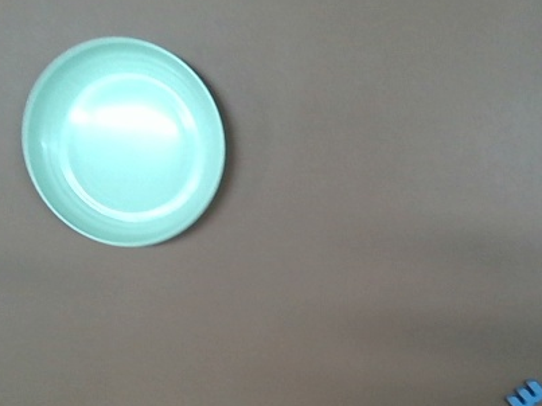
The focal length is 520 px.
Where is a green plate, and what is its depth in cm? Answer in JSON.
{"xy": [124, 131], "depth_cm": 52.8}
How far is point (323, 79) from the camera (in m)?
0.517
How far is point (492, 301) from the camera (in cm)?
55.9
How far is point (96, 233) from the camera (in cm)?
53.4
